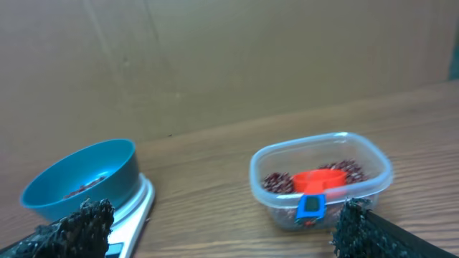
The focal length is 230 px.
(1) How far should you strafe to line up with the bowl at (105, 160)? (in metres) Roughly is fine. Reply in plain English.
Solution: Best guess: 0.24 m to the left.
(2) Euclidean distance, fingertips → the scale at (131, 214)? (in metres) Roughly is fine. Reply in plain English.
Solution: Around 0.32 m, I'd say.
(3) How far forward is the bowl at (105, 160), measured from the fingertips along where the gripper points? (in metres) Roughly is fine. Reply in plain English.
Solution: About 0.31 m.
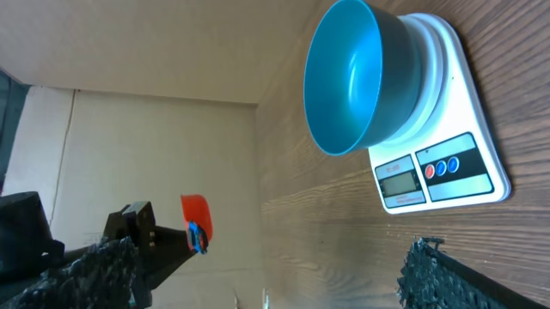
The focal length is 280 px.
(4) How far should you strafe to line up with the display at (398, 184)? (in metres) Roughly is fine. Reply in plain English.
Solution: Best guess: 0.15 m to the right.
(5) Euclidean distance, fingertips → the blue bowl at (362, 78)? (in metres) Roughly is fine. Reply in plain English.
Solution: Around 0.32 m, I'd say.
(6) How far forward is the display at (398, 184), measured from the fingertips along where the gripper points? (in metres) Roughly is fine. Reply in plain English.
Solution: About 0.22 m.
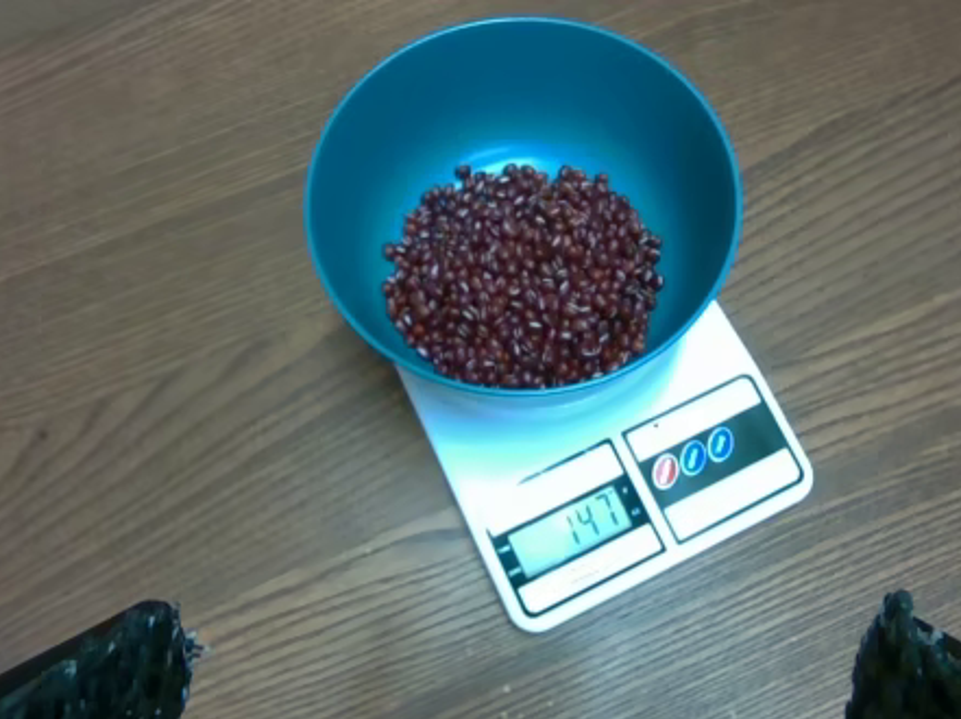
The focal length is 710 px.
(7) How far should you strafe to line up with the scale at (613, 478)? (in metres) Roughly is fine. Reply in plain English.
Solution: Best guess: 0.04 m to the right.
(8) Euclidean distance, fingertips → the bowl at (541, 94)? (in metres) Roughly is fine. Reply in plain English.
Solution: Around 0.29 m, I'd say.
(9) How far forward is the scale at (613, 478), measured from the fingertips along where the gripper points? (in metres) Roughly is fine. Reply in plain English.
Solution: About 0.20 m.
